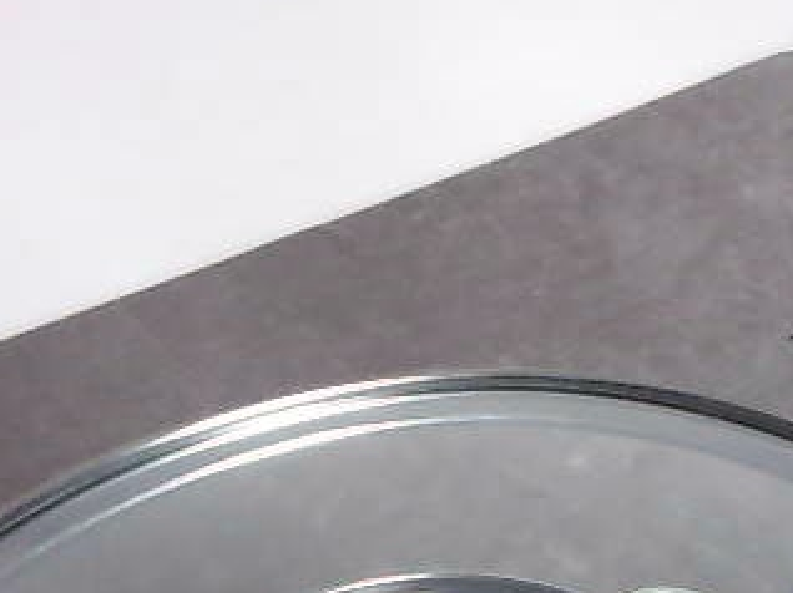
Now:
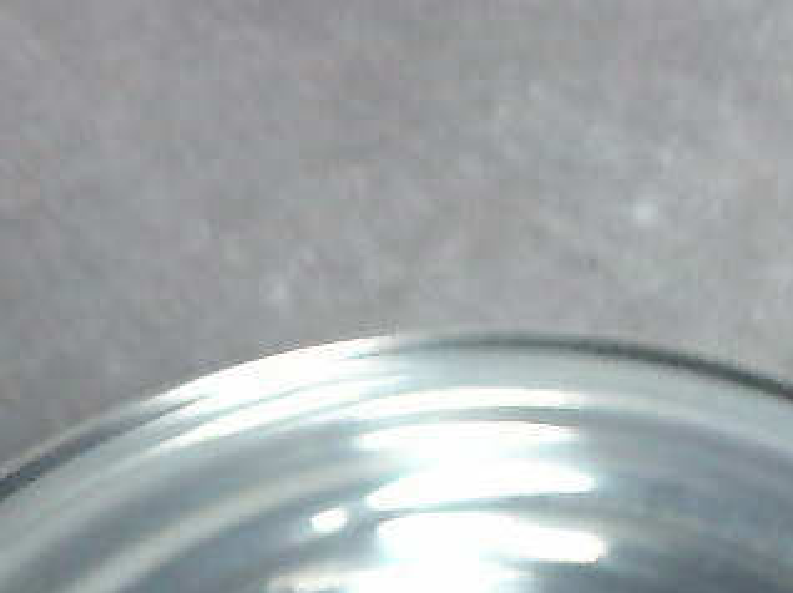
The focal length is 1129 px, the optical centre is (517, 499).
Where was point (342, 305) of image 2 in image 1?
[361, 517]
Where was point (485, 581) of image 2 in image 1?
out of view
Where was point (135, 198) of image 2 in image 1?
hidden
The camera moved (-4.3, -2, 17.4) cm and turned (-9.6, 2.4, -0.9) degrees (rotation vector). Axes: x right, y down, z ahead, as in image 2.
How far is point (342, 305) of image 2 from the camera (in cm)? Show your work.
In image 1: (361, 517)
Lens distortion: small
Corrected for the turn = (361, 517) rotated by (9.6, -2.4, 0.9) degrees = (312, 323)
Shift in x = 312 - 342 = -30 px
Pixels from centre = 312 - 517 = -205 px
Depth = (focal length × move right - pixels from centre × move ahead) / shift = (1129 × (-4.3) - (-205) × 17.4) / (-30) = (-4854.7 - (-3567)) / (-30) = -1287.7 / (-30) = 42.9 cm
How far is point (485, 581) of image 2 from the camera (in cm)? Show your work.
In image 1: out of view, so can't triangulate
Depth ≈ 19.5 cm
